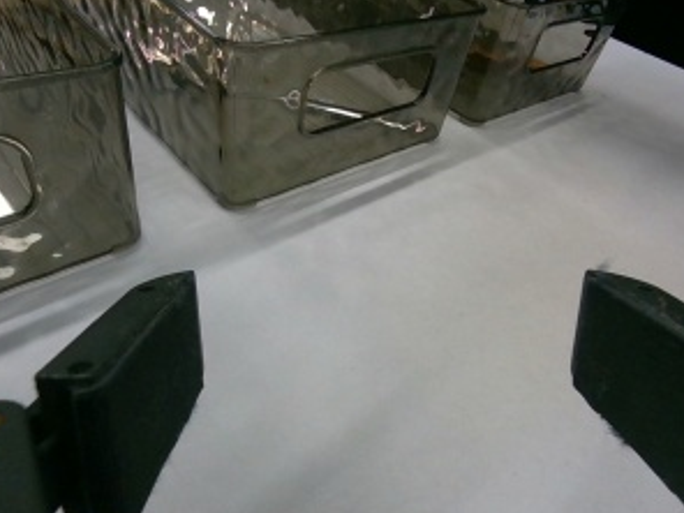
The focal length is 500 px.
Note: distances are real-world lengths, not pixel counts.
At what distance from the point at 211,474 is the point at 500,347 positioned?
0.12 m

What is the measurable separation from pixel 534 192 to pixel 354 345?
0.16 m

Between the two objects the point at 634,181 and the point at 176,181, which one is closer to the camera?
the point at 176,181

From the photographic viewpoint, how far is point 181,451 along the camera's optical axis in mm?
149

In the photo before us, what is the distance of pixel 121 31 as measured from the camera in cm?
24.3

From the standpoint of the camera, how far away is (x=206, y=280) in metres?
0.20

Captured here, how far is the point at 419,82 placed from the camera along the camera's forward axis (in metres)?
0.30

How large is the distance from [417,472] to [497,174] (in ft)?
0.62

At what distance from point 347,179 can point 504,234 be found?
0.278ft

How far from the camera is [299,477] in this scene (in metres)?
0.15

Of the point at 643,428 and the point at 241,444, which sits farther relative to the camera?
the point at 241,444

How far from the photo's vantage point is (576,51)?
35.5cm

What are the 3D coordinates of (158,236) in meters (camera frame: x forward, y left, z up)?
(0.211, 0.077, 0.008)

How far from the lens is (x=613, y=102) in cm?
39.8

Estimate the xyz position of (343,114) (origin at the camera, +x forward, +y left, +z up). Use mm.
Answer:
(304, -1, 86)

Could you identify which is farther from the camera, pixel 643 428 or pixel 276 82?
pixel 276 82

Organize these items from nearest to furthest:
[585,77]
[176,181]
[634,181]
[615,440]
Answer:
[615,440]
[176,181]
[634,181]
[585,77]

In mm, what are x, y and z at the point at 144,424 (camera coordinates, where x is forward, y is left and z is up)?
(74, 29, -25)

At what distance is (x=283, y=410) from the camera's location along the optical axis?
164 millimetres

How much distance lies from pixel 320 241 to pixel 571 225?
0.14 meters

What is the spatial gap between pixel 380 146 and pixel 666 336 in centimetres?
20.9

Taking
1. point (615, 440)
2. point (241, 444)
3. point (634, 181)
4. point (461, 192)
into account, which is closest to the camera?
point (241, 444)

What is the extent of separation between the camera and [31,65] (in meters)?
0.24
